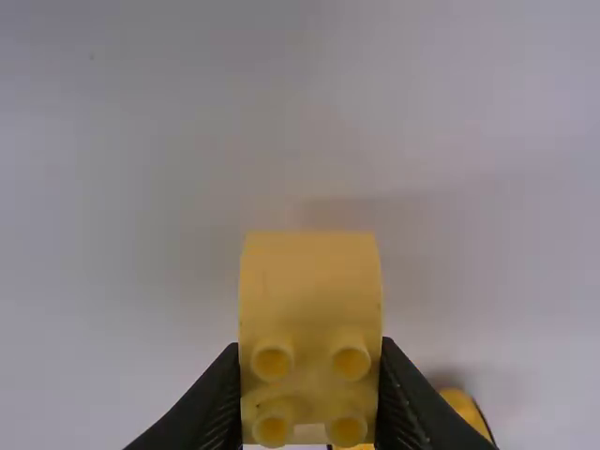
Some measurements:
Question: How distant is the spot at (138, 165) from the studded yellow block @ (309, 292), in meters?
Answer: About 0.059 meters.

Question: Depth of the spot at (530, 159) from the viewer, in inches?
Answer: About 4.5 inches.

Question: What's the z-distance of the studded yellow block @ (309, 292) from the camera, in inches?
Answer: 3.1 inches.

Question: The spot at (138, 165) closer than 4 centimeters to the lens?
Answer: no

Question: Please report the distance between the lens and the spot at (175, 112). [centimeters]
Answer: Depth: 9.5 centimeters.

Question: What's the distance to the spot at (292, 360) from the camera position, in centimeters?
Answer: It's about 7.7 centimeters away.

